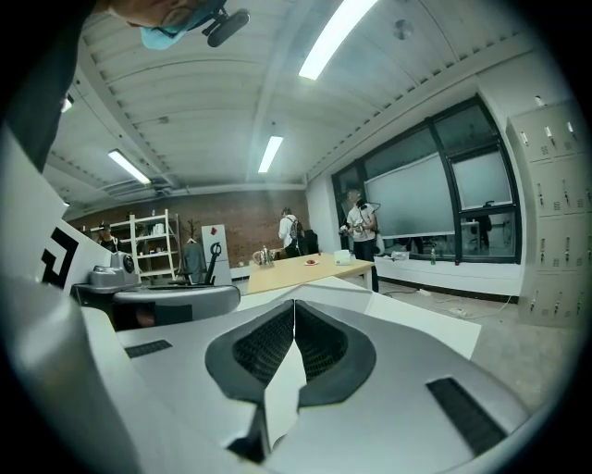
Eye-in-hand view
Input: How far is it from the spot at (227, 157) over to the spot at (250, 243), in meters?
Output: 2.20 m.
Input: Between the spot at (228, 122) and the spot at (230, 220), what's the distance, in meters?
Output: 2.43 m.
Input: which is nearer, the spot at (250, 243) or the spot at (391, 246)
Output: The spot at (391, 246).
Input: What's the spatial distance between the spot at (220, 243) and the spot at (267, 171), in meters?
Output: 2.22 m.
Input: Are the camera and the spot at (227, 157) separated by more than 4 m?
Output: No.
